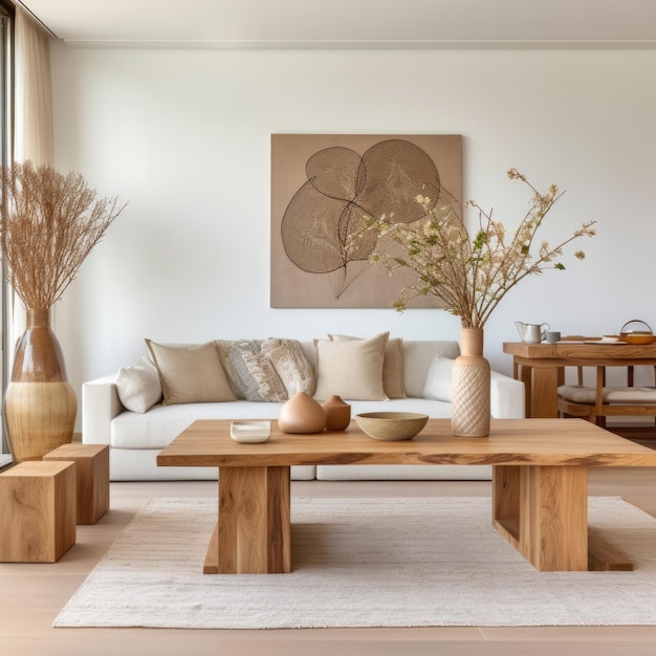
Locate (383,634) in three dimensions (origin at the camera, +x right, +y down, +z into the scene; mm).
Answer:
(159, 883, 2258)

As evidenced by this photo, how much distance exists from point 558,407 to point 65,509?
3160 millimetres

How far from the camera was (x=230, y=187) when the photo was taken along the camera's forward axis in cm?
556

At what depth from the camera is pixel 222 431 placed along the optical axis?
3207 mm

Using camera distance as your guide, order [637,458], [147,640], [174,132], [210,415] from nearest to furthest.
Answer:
[147,640] < [637,458] < [210,415] < [174,132]

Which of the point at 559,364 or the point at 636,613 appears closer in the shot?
the point at 636,613

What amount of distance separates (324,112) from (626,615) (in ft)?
13.4

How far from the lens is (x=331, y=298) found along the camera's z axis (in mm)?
5531

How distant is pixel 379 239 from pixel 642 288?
1.95m

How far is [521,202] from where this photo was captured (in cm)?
561

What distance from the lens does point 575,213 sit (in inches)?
221

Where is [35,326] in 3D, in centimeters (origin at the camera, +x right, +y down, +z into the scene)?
(-169, -1, 453)

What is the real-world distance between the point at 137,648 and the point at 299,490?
80.6 inches

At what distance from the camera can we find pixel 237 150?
5.57 m

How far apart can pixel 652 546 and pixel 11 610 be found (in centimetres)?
238

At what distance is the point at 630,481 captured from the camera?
4.42 meters

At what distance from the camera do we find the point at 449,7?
15.9 ft

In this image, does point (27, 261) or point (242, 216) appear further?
point (242, 216)

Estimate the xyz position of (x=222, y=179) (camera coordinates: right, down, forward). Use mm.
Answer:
(-747, -1052, 5559)

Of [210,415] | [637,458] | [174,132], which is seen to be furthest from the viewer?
[174,132]

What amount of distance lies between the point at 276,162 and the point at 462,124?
1360 millimetres

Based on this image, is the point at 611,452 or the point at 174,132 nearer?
the point at 611,452

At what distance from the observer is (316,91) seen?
5.56 meters
